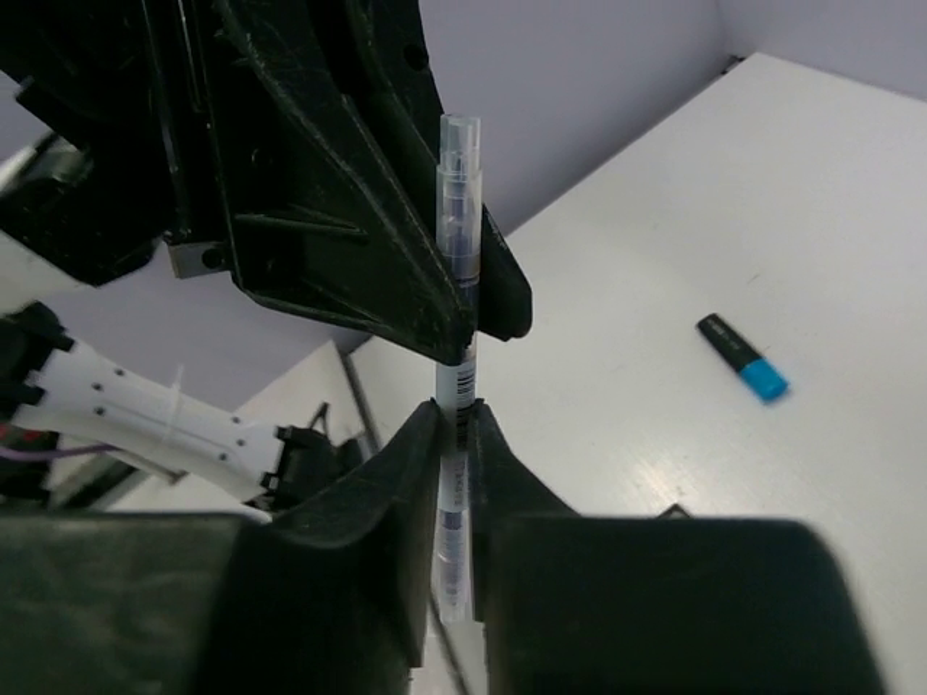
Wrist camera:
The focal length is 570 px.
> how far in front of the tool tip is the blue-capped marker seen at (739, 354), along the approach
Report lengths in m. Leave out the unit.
0.243
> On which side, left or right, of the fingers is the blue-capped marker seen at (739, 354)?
right
